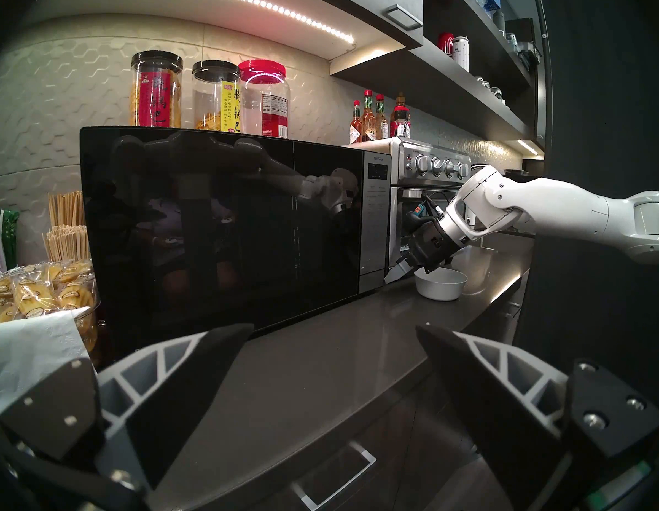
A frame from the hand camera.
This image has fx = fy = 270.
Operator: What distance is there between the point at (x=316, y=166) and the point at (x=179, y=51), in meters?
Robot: 0.529 m
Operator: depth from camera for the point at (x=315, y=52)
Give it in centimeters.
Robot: It's 79.7 cm away.
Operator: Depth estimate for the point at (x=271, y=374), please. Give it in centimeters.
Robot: Approximately 33.8 cm.
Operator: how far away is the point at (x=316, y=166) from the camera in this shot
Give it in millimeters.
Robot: About 433 mm from the camera.
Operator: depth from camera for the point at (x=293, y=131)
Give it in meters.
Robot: About 0.828 m.
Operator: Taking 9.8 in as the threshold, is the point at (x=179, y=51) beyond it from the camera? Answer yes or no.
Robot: Yes
